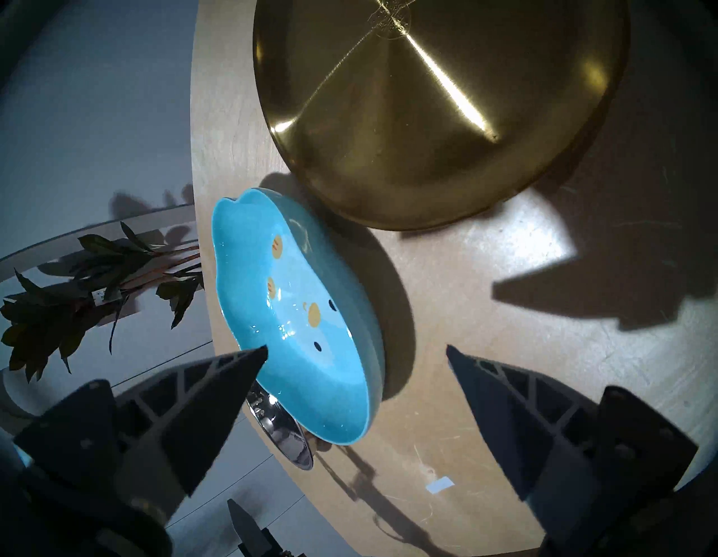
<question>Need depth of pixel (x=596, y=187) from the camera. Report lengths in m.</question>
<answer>0.094 meters</answer>
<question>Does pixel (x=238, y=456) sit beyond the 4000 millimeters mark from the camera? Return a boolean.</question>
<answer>False</answer>
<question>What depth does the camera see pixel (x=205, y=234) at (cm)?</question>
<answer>41.5 centimeters</answer>
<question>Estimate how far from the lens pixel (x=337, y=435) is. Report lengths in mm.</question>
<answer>228 millimeters</answer>
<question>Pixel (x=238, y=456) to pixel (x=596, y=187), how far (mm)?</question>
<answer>2572 millimeters</answer>
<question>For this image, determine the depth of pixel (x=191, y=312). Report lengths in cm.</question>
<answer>197.2 centimeters</answer>
